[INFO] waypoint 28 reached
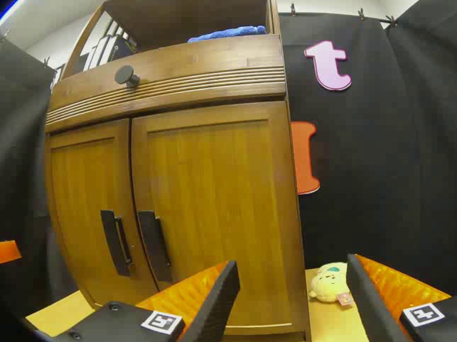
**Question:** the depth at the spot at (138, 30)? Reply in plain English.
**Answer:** It's roughly 27.7 inches from the lens.

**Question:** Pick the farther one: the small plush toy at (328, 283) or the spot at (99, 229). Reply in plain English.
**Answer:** My answer is the small plush toy at (328, 283).

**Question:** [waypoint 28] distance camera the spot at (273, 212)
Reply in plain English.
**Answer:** Its depth is about 14.1 inches.

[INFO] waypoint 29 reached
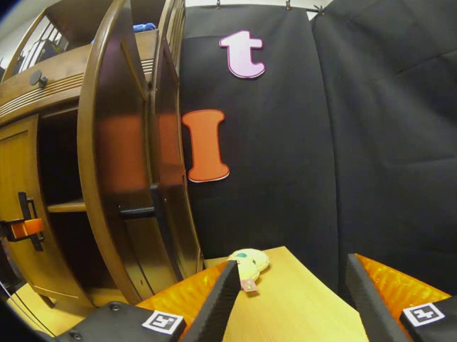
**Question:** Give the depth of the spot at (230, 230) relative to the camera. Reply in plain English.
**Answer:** Depth: 41.8 inches.

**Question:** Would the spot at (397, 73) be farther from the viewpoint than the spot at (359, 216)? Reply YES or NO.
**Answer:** NO

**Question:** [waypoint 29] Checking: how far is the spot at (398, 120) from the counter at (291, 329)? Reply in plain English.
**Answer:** My estimate is 33.1 inches.

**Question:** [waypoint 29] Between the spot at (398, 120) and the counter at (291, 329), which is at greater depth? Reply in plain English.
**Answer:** It's the spot at (398, 120).

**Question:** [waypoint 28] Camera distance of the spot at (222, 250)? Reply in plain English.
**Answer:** About 14.8 inches from the camera.

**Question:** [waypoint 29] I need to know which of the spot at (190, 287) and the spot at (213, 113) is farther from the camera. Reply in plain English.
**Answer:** My answer is the spot at (213, 113).

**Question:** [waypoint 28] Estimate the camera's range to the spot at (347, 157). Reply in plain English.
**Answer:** Roughly 36.3 inches.

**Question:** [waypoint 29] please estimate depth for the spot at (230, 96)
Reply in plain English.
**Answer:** Estimated at 41.0 inches.

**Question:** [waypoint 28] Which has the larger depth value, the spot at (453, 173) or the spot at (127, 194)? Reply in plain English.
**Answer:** The spot at (453, 173) is further away.

